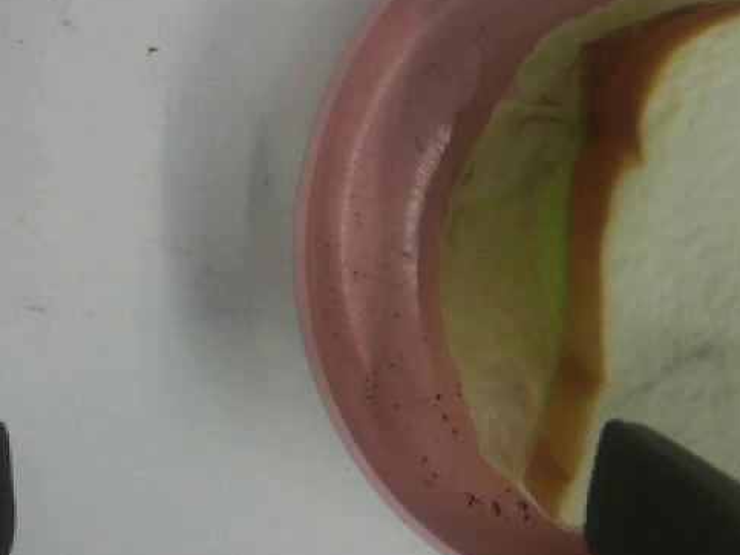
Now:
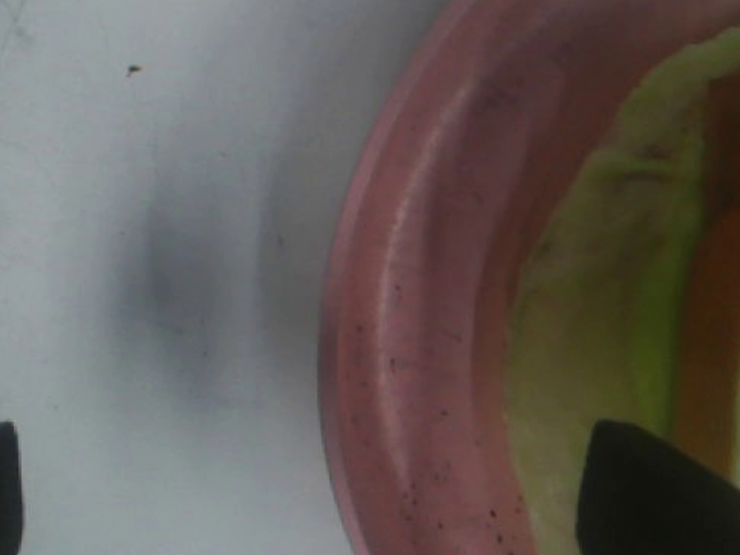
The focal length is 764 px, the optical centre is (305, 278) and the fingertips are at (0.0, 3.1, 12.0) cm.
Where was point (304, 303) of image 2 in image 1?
[285, 230]
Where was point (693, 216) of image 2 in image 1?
[575, 146]
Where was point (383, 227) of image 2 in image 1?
[342, 166]
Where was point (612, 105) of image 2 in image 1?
[513, 66]
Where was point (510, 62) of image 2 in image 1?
[438, 37]
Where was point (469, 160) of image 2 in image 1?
[410, 114]
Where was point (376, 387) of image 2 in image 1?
[341, 293]
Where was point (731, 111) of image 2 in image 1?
[599, 67]
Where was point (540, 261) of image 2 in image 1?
[463, 187]
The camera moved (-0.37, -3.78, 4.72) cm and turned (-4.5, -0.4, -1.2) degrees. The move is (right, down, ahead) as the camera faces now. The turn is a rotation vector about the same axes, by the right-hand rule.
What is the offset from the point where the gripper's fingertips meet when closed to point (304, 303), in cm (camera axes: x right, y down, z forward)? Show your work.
In image 1: (285, 230)
Lens distortion: small
Corrected for the turn = (285, 230) rotated by (4.5, 0.4, 1.2) degrees = (292, 169)
Shift in y = 169 - 303 = -134 px
Pixels from centre = 169 - 278 = -109 px
Depth = (focal length * move down - pixels from centre * move ahead) / shift = (764 * (-3.78) - (-109) * 4.72) / (-134) = (-2887.92 - (-514.48)) / (-134) = -2373.44 / (-134) = 17.7 cm
Right of the camera = (x - centre x) * depth / focal length = (304 - 305) * 17.7 / 764 = 0.0 cm
Down from the camera = (y - centre y) * depth / focal length = (303 - 278) * 17.7 / 764 = 0.6 cm
Offset = (right, down, depth) - fingertips = (0.0, 0.6, 17.7) - (0.0, 3.1, 12.0) = (0.0, -2.5, 5.7) cm
Between the fingers? no
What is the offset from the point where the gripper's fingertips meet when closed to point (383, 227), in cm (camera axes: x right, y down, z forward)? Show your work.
In image 1: (342, 166)
Lens distortion: small
Corrected for the turn = (342, 166) rotated by (4.5, 0.4, 1.2) degrees = (351, 105)
Shift in y = 105 - 227 = -122 px
Pixels from centre = 105 - 278 = -173 px
Depth = (focal length * move down - pixels from centre * move ahead) / shift = (764 * (-3.78) - (-173) * 4.72) / (-122) = (-2887.92 - (-816.56)) / (-122) = -2071.36 / (-122) = 17.0 cm
Right of the camera = (x - centre x) * depth / focal length = (383 - 305) * 17.0 / 764 = 1.7 cm
Down from the camera = (y - centre y) * depth / focal length = (227 - 278) * 17.0 / 764 = -1.1 cm
Offset = (right, down, depth) - fingertips = (1.7, -1.1, 17.0) - (0.0, 3.1, 12.0) = (1.7, -4.2, 5.0) cm
Between the fingers? no
